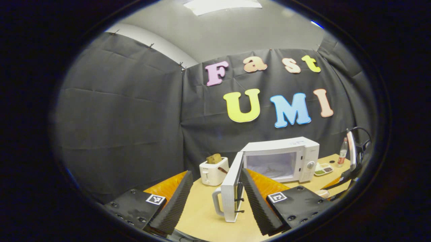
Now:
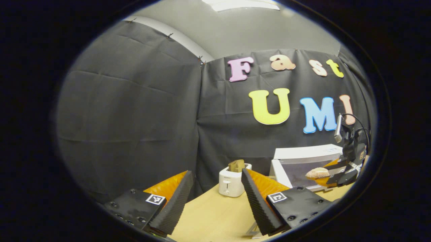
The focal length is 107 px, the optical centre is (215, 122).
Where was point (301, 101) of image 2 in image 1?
[271, 98]
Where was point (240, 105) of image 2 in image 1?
[216, 106]
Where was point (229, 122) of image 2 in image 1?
[207, 123]
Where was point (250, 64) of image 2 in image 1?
[225, 67]
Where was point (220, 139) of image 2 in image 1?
[202, 138]
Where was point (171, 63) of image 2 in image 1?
[154, 73]
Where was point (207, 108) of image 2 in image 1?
[188, 111]
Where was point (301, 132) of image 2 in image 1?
[273, 127]
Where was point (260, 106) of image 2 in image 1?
[233, 107]
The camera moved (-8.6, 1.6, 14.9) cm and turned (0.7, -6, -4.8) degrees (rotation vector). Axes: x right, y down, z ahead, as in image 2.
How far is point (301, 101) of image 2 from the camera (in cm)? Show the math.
In image 1: (271, 98)
Lens distortion: too large to triangulate
Depth by eye ~ 66.7 cm
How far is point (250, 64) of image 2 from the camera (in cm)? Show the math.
In image 1: (225, 67)
Lens distortion: too large to triangulate
Depth by eye ~ 99.4 cm
